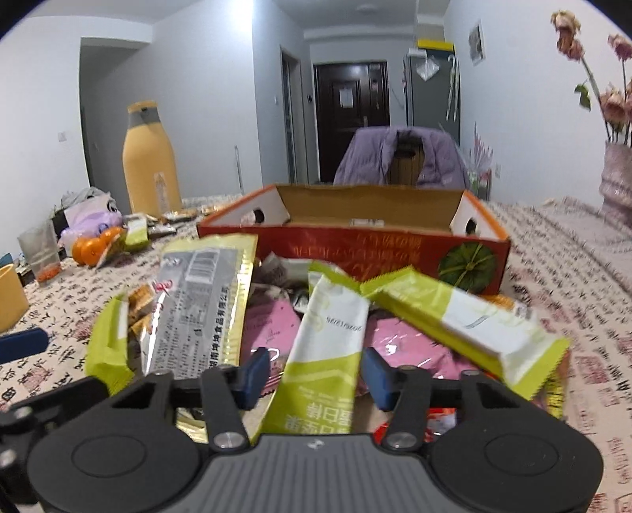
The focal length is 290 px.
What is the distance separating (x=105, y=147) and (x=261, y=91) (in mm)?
2342

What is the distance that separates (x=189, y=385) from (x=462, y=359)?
15.4 centimetres

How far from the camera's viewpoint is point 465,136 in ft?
7.467

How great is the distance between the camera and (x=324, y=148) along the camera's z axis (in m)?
4.504

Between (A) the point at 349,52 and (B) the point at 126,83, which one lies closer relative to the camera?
(B) the point at 126,83

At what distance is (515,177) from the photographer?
1.316 metres

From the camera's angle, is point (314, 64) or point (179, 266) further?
point (314, 64)

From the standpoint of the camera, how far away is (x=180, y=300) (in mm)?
202

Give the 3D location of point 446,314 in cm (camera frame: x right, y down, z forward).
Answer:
(8.2, 1.8, 17.3)

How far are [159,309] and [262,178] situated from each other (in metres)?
2.838

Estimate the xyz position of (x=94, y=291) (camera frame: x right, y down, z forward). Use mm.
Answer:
(-320, 9, 334)

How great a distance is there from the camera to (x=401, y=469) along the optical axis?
4.7cm

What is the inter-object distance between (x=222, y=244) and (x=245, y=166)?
2.829 metres

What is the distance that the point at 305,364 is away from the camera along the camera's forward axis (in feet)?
0.546

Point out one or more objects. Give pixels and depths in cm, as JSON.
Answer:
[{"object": "open orange cardboard box", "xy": [348, 246], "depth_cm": 27.0}, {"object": "green-and-white packet", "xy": [327, 339], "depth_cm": 18.3}]

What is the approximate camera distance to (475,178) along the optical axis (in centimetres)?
171.4

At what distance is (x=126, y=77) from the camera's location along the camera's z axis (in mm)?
2357

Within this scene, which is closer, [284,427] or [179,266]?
[284,427]
